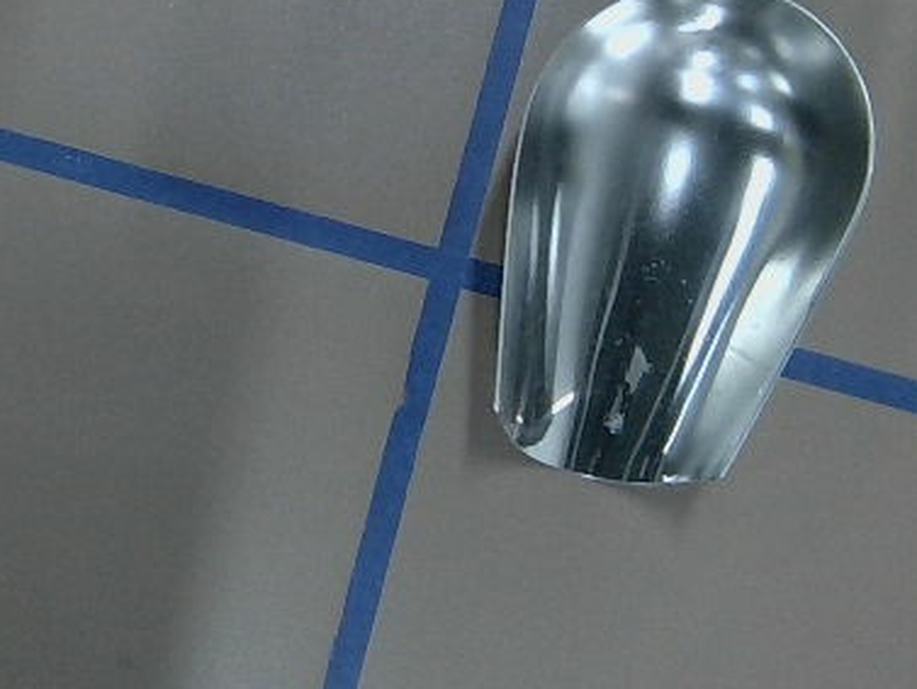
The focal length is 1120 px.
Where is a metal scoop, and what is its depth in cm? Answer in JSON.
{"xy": [679, 232], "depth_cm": 31.2}
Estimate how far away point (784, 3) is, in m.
0.31
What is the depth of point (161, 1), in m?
0.35
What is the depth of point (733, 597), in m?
0.34
